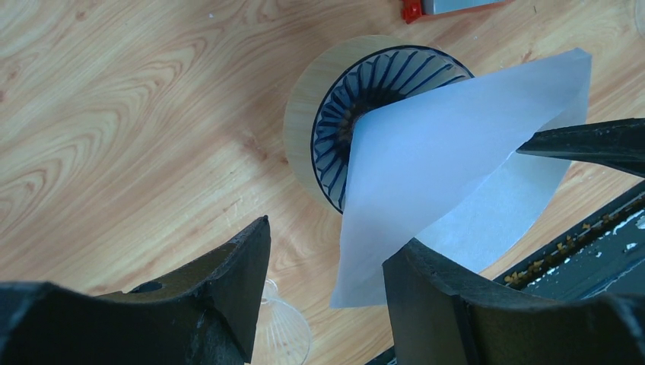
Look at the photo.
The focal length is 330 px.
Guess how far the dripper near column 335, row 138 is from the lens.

187 mm.

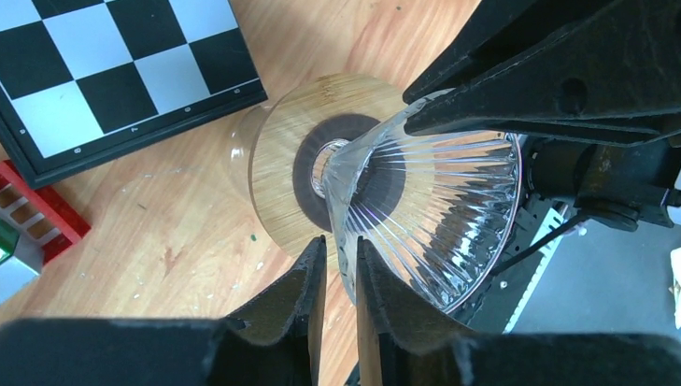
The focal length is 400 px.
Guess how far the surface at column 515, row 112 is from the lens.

103 mm.

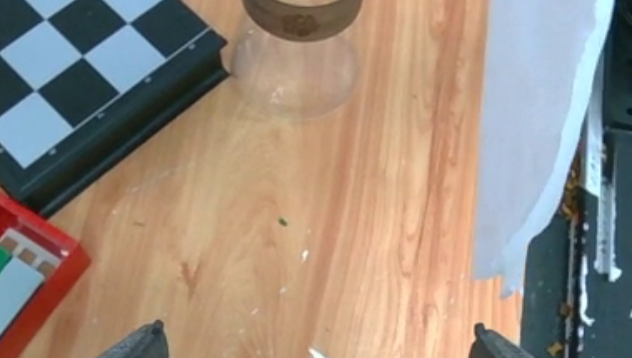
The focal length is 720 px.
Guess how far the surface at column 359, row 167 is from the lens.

472 mm.

